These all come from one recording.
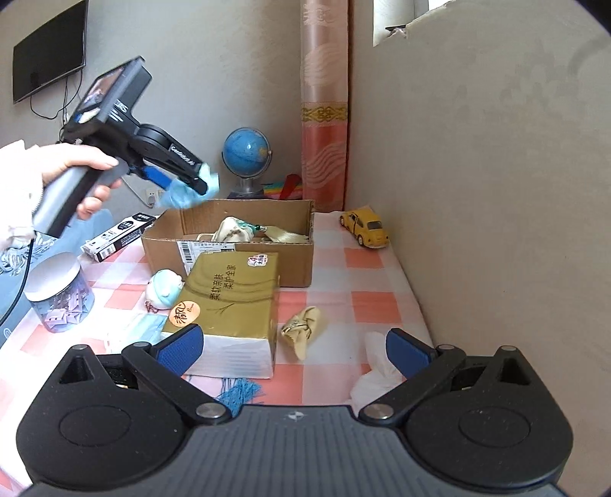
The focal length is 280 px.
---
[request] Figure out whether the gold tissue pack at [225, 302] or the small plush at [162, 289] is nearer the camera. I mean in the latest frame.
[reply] Closer: the gold tissue pack
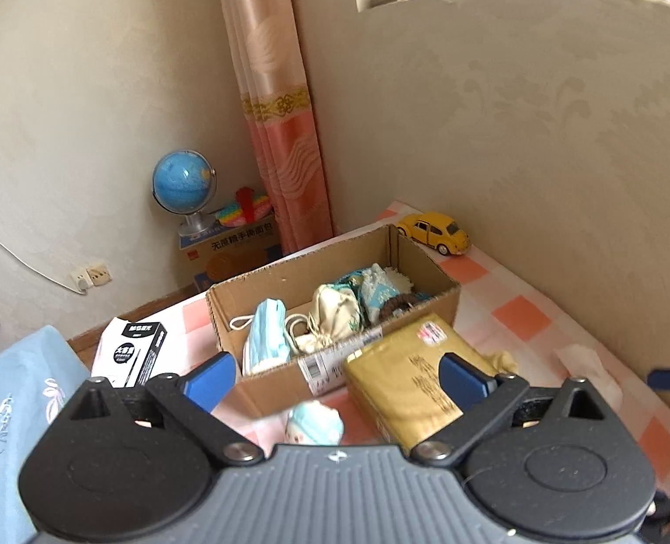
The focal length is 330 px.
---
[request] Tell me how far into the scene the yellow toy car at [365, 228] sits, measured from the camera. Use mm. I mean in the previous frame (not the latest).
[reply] The yellow toy car at [365, 228] sits about 441 millimetres away.
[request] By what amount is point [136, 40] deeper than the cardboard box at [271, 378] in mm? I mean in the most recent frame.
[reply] Around 480 millimetres, I think.
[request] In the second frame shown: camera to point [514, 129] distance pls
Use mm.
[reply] 305 millimetres, roughly.
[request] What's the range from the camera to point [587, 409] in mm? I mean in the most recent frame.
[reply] Depth: 65 millimetres.
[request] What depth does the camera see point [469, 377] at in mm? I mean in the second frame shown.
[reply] Somewhere near 102 millimetres.
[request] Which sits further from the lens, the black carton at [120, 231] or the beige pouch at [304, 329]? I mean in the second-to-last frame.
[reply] I'd go with the black carton.
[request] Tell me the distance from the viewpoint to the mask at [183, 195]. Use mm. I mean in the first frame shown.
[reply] Somewhere near 324 millimetres.
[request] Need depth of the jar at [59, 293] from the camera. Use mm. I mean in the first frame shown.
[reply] It's 261 millimetres away.
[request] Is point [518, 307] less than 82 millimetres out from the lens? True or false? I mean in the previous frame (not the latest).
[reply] false
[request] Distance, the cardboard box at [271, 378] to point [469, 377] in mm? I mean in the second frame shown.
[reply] It comes to 180 millimetres.
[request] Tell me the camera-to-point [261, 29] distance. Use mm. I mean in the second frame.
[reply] I'd say 585 millimetres.
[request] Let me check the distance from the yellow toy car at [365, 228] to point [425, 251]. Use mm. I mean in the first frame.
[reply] My estimate is 133 millimetres.
